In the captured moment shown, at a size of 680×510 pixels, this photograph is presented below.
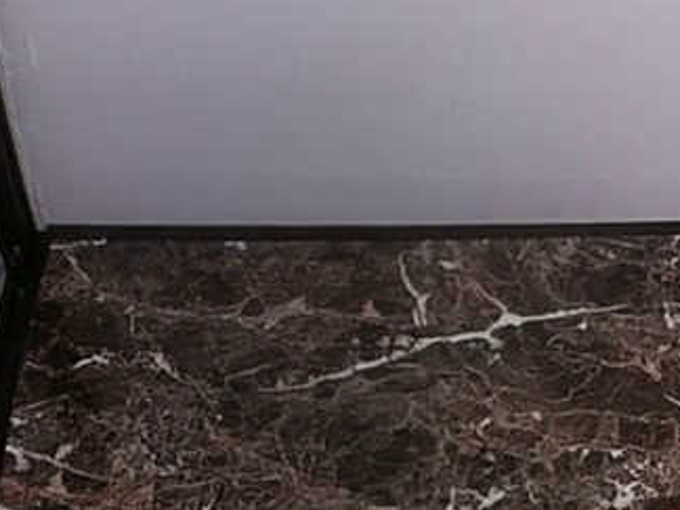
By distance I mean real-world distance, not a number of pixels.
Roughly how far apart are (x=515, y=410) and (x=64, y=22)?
0.407 meters

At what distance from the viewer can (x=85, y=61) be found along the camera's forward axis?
48.0 centimetres

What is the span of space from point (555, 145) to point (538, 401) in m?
0.212

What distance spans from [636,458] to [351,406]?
19.6cm

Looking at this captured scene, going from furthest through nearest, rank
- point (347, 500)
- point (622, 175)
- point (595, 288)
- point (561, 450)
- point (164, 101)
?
point (622, 175), point (595, 288), point (164, 101), point (561, 450), point (347, 500)

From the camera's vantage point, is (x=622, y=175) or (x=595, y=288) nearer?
(x=595, y=288)

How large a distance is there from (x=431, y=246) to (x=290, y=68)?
0.184 metres

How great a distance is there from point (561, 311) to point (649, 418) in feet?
0.361

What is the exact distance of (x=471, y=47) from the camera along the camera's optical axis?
49.4 centimetres

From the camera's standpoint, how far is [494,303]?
21.20 inches

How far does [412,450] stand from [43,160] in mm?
353

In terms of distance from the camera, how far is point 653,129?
558 mm

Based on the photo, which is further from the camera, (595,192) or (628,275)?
(595,192)

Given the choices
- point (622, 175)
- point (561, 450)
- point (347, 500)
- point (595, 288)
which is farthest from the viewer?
point (622, 175)

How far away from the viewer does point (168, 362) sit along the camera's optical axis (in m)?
0.484

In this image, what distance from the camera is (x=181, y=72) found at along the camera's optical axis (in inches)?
19.40

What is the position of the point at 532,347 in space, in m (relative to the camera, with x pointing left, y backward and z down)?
(-0.139, -0.511, 0.069)

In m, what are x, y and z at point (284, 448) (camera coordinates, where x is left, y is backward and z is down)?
(0.036, -0.445, 0.121)

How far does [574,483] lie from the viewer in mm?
434

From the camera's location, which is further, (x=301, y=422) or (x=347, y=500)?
(x=301, y=422)

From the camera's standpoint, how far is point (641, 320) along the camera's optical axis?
0.533m

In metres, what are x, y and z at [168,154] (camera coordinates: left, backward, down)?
(0.133, -0.543, -0.076)

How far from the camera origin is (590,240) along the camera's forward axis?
59.5 centimetres
